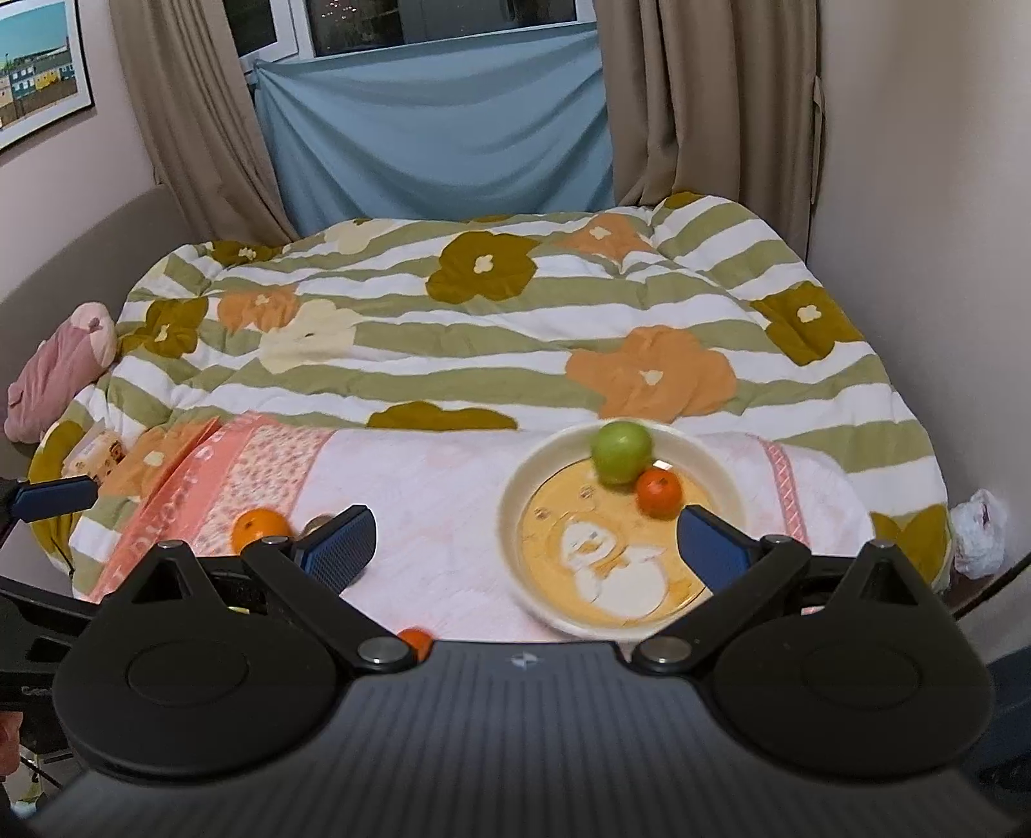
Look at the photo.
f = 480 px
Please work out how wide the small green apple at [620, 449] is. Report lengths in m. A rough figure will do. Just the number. 0.05
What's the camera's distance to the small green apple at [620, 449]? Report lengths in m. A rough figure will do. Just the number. 0.38
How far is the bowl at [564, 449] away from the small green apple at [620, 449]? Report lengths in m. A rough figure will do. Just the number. 0.06
